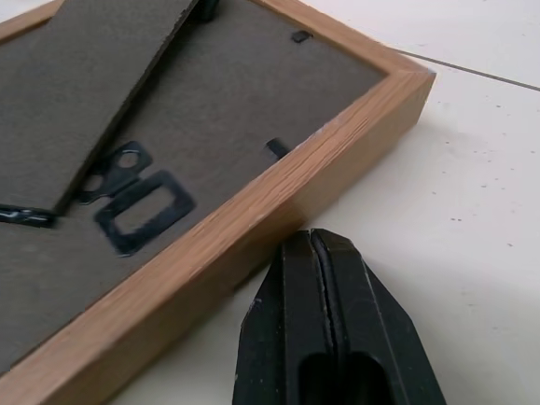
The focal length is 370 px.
**Question:** Determine whether the surface at (174, 393) or the surface at (353, 77) is closer to the camera. Answer in JSON.
**Answer:** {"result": "surface at (174, 393)"}

**Question:** Is distance camera to the surface at (201, 277) smaller than 10 centimetres? Answer in JSON.
**Answer:** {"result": true}

**Question:** How far apart are the surface at (318, 140) and the surface at (230, 113) in real space, point to point (cm)? Answer in JSON.
**Answer:** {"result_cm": 2.9}

